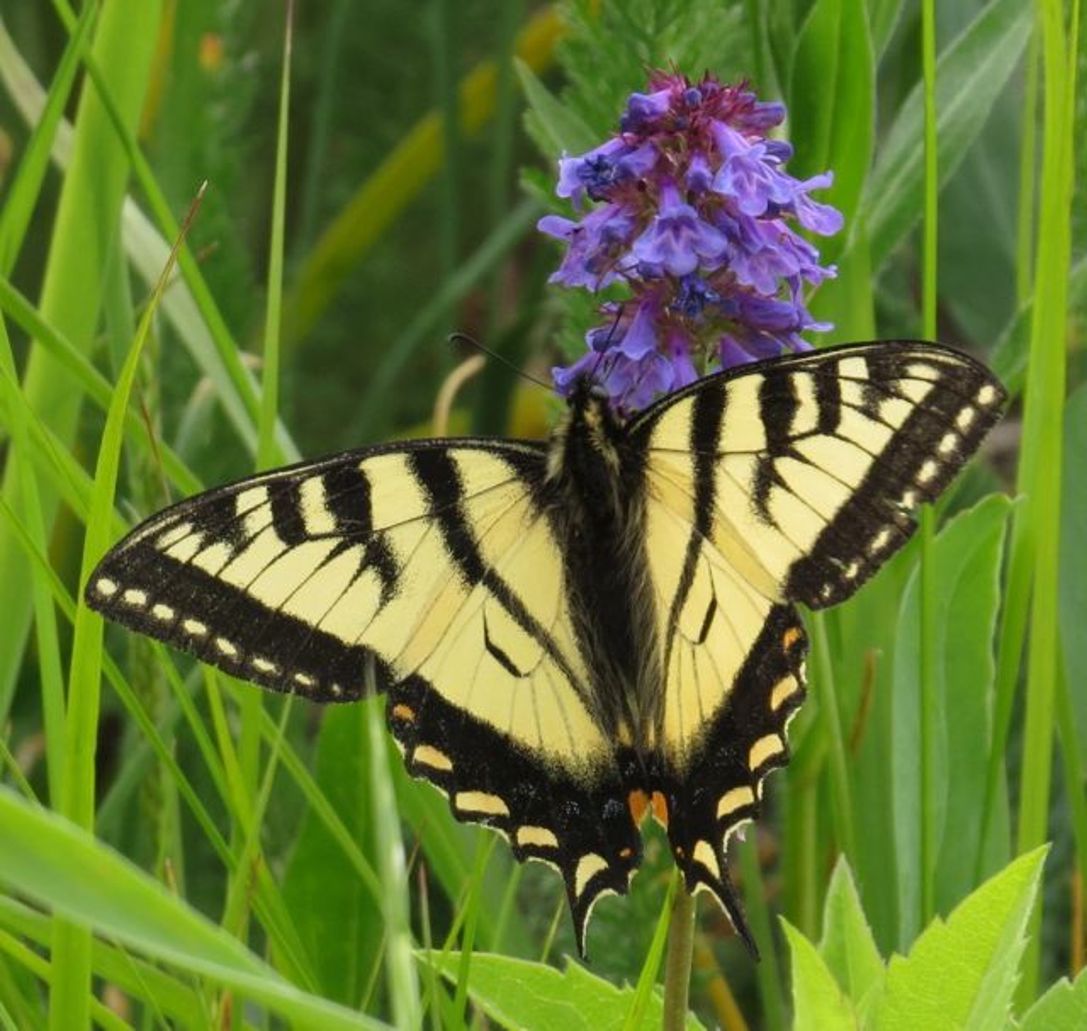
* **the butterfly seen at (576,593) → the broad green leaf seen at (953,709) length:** 38 mm.
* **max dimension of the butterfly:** 81 mm.
